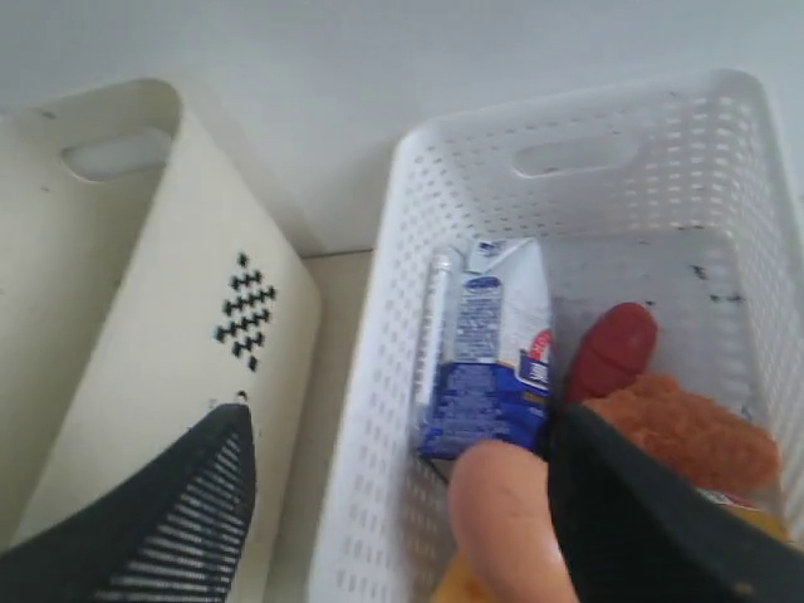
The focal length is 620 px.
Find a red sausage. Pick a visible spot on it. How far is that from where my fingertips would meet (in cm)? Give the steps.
Where the fingertips would meet: at (407, 450), depth ≈ 12.0 cm
Red sausage: at (609, 353), depth ≈ 25.6 cm
Ahead = object depth - fingertip depth = 25.6 - 12.0 = 13.6 cm
Right of the fingertips ≈ 8.5 cm
Down from the fingertips ≈ -0.2 cm
Distance = √(ahead² + right² + down²) = √(13.6² + 8.5² + (-0.2)²) = 16.0 cm
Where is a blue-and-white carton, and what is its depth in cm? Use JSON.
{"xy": [484, 364], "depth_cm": 24.8}
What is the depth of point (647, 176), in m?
0.278
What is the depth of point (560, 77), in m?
0.255
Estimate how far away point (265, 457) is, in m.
0.285
